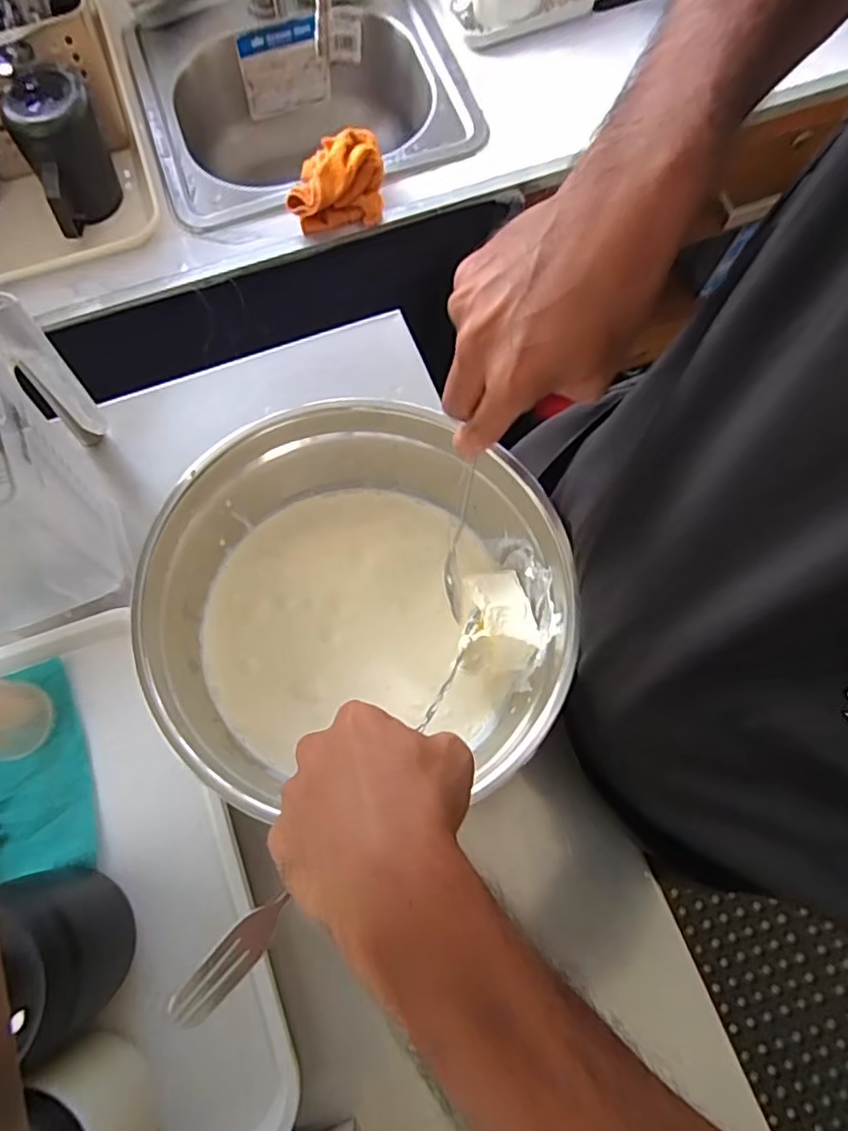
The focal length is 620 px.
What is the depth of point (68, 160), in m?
0.618
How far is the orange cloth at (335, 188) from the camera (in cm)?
67.3
